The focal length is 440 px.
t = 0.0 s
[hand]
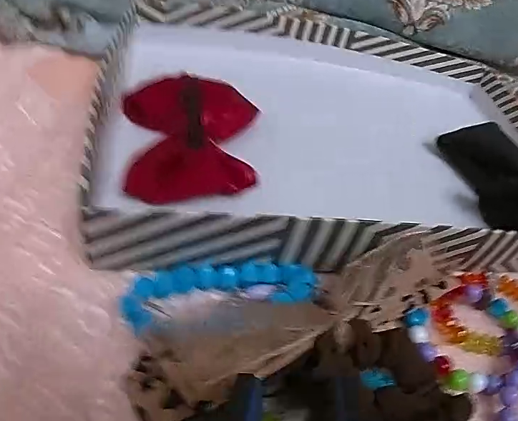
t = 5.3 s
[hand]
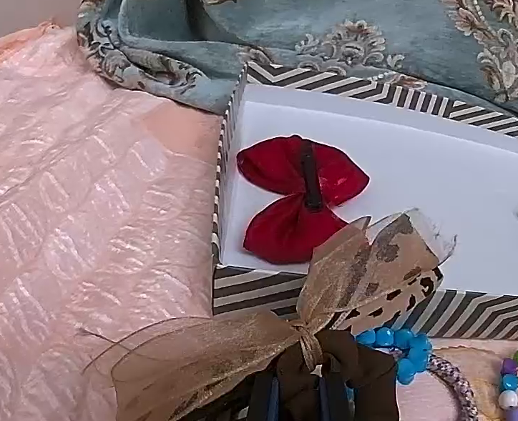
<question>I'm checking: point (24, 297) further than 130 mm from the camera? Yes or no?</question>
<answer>yes</answer>
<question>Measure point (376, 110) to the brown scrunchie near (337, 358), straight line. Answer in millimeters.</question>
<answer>282 mm</answer>
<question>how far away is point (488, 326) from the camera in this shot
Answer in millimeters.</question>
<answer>188 mm</answer>
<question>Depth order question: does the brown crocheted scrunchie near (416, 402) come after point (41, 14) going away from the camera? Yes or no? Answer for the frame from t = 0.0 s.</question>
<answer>no</answer>
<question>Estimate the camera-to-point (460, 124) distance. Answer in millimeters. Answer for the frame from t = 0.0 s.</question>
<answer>347 mm</answer>
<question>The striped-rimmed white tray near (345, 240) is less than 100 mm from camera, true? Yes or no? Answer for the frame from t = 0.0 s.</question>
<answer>no</answer>
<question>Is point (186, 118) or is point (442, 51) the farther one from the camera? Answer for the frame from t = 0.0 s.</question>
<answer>point (442, 51)</answer>
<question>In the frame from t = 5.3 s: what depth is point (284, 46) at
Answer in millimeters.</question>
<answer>423 mm</answer>
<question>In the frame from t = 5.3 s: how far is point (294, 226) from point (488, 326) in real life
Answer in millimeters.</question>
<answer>110 mm</answer>
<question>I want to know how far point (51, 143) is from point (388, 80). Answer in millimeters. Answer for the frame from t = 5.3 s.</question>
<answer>305 mm</answer>
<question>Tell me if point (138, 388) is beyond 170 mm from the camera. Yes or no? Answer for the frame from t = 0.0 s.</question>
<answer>no</answer>
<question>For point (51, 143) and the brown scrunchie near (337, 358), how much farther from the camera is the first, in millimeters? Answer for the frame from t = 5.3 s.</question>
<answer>180 mm</answer>
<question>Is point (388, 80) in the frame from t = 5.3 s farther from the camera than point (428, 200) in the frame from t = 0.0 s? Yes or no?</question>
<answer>yes</answer>
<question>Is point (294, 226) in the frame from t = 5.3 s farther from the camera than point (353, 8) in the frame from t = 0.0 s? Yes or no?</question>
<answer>no</answer>
